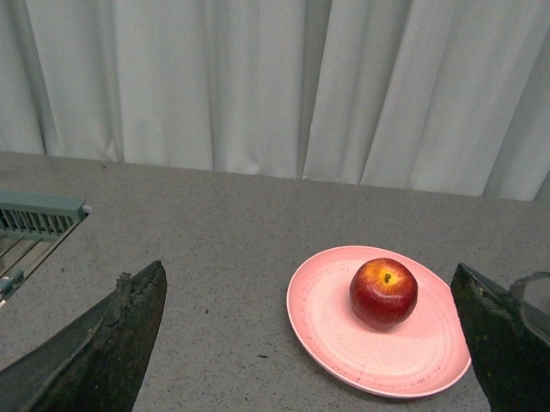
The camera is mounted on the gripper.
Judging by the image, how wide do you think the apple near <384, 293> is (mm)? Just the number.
82
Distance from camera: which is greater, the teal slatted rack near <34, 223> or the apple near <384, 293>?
teal slatted rack
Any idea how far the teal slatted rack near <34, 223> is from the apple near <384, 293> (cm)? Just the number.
64.3
